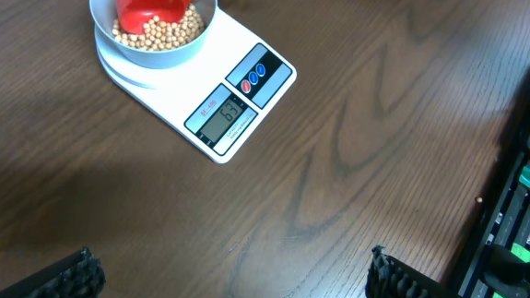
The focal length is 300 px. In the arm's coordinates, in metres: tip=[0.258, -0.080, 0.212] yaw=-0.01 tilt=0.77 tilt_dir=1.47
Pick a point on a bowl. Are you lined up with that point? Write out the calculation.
Bowl: at (152, 59)
Where the gripper would land if lowered vertically: (215, 264)
Error right in the picture ≈ -0.068 m
Error up in the picture ≈ 0.185 m
Picture right, in the arm's axes = (cos(yaw), sin(yaw)) = (cos(-0.01), sin(-0.01)) = (1.000, -0.010)
Picture up, in the arm's axes = (-sin(yaw), cos(yaw)) = (0.010, 1.000)
Move = error right · picture right + error up · picture up = -0.068 · (1.000, -0.010) + 0.185 · (0.010, 1.000) = (-0.066, 0.186) m
New position = tip + move = (0.258, -0.080) + (-0.066, 0.186) = (0.192, 0.106) m
Length of the move = √((-0.066)² + 0.186²) = 0.197 m
Lined up (within 0.02 m)? 0.197 ≥ 0.02, so no
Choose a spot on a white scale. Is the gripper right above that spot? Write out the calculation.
White scale: at (193, 92)
Where the gripper would land if lowered vertically: (215, 264)
Error right in the picture ≈ -0.032 m
Error up in the picture ≈ 0.180 m
Picture right, in the arm's axes = (cos(yaw), sin(yaw)) = (cos(-0.01), sin(-0.01)) = (1.000, -0.010)
Picture up, in the arm's axes = (-sin(yaw), cos(yaw)) = (0.010, 1.000)
Move = error right · picture right + error up · picture up = -0.032 · (1.000, -0.010) + 0.180 · (0.010, 1.000) = (-0.030, 0.180) m
New position = tip + move = (0.258, -0.080) + (-0.030, 0.180) = (0.228, 0.100) m
Length of the move = √((-0.030)² + 0.180²) = 0.182 m
Lined up (within 0.02 m)? 0.182 ≥ 0.02, so no
